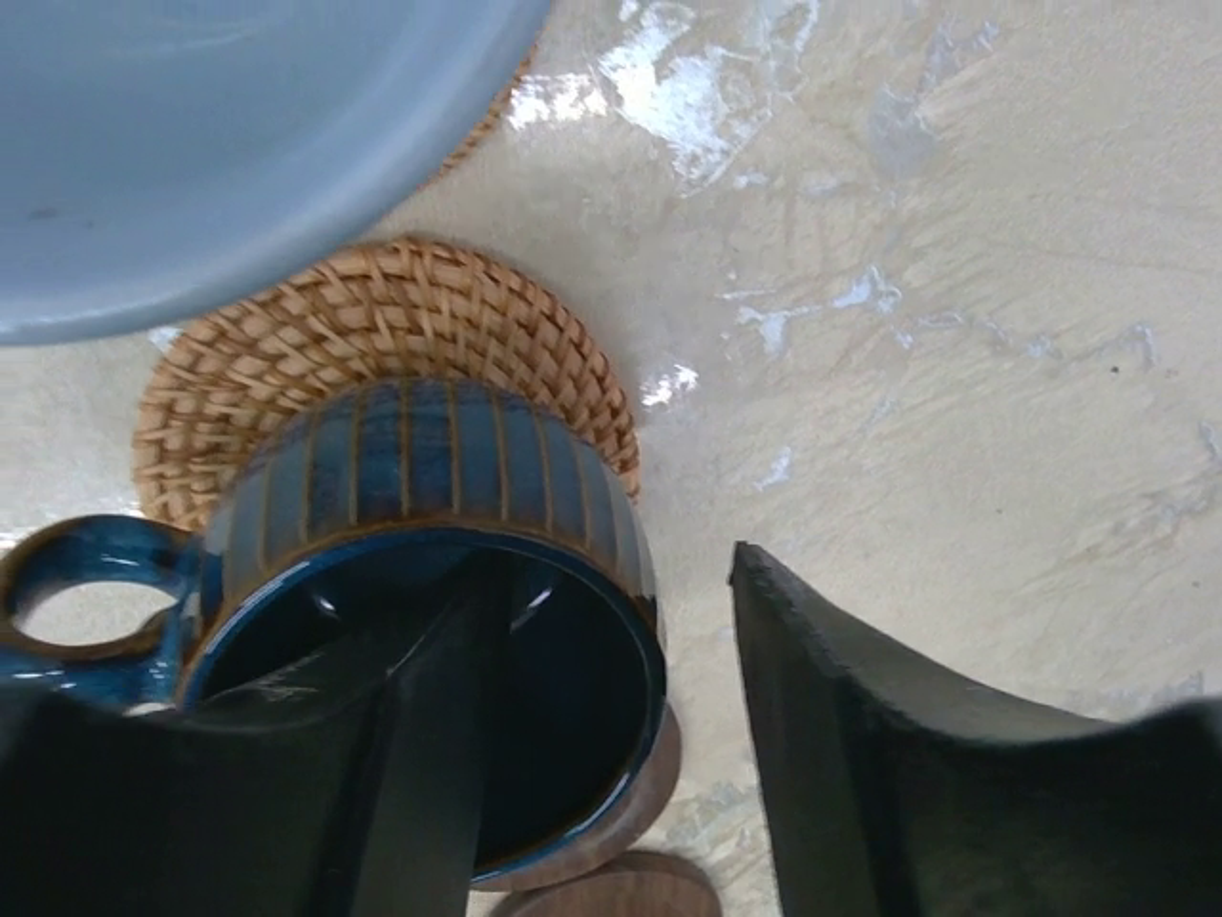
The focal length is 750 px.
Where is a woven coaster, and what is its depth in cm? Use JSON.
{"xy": [409, 306], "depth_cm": 15.0}
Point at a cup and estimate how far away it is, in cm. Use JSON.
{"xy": [401, 478], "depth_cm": 10.6}
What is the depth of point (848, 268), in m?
0.175
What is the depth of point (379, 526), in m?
0.099
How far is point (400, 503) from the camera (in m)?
0.102
